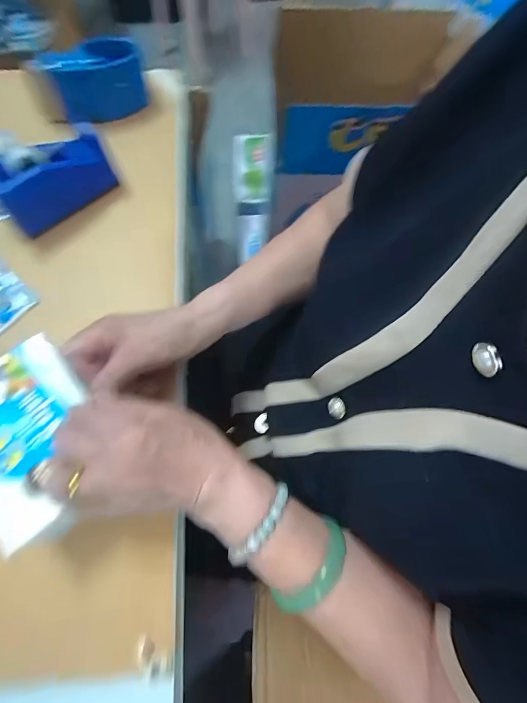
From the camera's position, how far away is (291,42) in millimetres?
571

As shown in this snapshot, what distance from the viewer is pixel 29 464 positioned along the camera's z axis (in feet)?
0.806

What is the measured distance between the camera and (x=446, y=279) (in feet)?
0.654

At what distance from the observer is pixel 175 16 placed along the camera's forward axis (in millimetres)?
1456

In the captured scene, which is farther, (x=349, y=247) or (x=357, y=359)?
(x=349, y=247)

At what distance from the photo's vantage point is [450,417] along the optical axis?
0.628 ft

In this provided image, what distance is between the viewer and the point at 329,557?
0.827ft

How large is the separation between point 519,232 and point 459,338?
2.21 inches

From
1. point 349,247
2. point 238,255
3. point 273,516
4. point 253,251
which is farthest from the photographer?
point 238,255

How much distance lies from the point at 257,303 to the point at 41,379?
0.210 metres

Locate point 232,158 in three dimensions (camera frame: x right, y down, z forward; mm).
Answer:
(-106, -622, 1100)

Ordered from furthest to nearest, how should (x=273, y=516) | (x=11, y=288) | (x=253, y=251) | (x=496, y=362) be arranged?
(x=253, y=251)
(x=11, y=288)
(x=273, y=516)
(x=496, y=362)

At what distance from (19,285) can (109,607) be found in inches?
13.83

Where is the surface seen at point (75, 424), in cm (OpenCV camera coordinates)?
(-13.7, 5.3, 23.1)

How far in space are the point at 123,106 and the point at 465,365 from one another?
59.4cm

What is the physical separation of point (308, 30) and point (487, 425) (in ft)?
2.229

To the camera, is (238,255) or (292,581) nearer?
(292,581)

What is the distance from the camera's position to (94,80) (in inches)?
18.16

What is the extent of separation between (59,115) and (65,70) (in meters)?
0.066

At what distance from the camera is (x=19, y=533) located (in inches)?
8.81

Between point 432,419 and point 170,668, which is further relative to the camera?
point 170,668

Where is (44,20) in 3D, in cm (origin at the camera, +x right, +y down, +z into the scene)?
(-66.4, -99.6, 100.7)

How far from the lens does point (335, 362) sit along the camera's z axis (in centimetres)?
25.3
